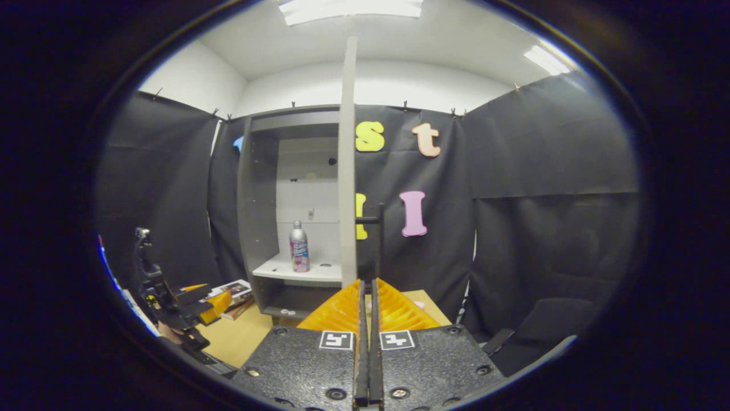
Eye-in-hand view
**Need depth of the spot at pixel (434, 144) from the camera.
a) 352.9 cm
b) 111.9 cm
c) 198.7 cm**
b) 111.9 cm

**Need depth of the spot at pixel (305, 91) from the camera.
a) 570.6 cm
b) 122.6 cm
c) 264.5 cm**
b) 122.6 cm

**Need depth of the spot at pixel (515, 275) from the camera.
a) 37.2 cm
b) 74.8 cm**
b) 74.8 cm

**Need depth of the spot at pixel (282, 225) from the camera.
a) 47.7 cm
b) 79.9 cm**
b) 79.9 cm

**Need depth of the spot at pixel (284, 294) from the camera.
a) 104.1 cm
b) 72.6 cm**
b) 72.6 cm

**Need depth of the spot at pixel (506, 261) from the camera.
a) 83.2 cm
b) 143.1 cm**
a) 83.2 cm

